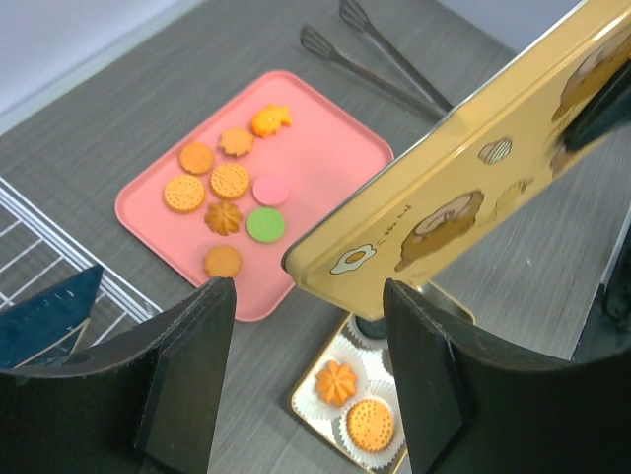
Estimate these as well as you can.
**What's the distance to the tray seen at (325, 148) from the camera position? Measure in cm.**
51.7 centimetres.

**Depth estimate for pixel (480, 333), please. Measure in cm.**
9.1 centimetres.

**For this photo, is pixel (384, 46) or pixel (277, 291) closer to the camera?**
Pixel (277, 291).

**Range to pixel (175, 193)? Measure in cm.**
44.5 centimetres.

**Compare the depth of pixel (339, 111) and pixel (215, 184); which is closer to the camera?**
Pixel (215, 184).

